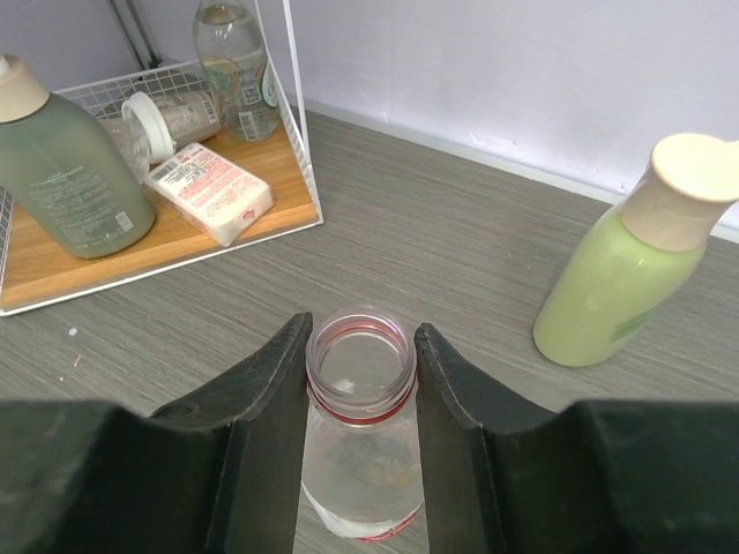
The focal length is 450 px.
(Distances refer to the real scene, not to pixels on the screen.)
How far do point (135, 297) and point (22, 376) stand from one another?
103 mm

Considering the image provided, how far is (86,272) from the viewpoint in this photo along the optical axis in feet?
1.328

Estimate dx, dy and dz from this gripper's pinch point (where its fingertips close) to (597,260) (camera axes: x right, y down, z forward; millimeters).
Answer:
(138, -28, 119)

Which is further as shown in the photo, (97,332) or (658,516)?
(97,332)

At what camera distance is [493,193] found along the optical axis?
464mm

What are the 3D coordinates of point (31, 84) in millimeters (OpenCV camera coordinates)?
(-232, -131, 306)

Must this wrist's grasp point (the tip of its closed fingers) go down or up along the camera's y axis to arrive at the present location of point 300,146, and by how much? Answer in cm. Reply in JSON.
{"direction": "up", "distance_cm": 12.9}

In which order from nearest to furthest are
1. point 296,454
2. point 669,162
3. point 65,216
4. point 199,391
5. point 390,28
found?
point 199,391, point 296,454, point 669,162, point 65,216, point 390,28

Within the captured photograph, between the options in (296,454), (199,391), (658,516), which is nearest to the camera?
(658,516)

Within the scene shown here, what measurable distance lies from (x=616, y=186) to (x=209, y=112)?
0.440 metres

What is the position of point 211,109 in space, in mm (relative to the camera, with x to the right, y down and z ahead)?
(-169, -178, 477)

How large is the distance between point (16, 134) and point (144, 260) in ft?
0.451

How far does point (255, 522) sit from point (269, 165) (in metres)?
0.439

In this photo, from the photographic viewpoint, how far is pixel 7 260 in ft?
1.365

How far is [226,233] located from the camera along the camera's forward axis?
0.406m

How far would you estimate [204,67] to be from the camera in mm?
438

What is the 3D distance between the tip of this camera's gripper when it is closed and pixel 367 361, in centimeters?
2.6

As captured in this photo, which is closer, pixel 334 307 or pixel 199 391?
pixel 199 391

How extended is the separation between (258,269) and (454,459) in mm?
364

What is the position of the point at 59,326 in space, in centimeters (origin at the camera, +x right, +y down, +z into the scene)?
(-27.0, 4.3, 38.8)

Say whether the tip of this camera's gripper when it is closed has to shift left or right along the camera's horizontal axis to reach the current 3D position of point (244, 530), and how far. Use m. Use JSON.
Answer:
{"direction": "left", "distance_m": 0.018}

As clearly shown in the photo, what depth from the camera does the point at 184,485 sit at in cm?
5.3

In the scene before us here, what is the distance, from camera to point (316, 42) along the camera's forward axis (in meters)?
0.518

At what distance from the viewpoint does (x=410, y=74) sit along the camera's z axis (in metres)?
0.496

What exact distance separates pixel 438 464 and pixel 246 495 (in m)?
0.039

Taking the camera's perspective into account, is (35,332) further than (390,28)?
No

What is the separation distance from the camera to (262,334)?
1.240ft
